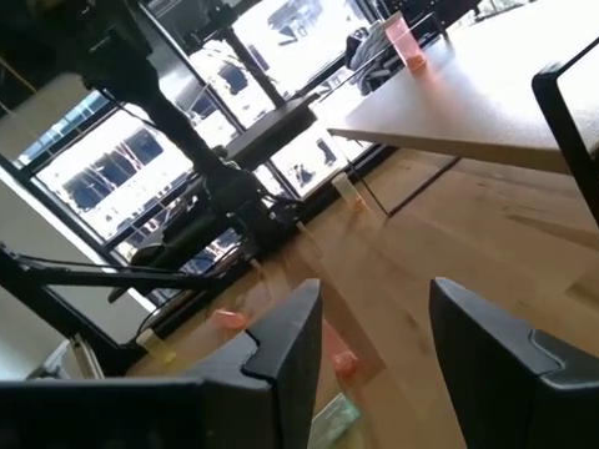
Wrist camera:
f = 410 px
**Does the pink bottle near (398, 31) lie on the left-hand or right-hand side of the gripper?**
right

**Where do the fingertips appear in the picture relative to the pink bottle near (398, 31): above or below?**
below

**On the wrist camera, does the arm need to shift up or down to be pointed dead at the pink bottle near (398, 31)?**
up

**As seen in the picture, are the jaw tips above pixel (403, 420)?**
yes

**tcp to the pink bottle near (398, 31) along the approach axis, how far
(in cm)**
42.1 centimetres

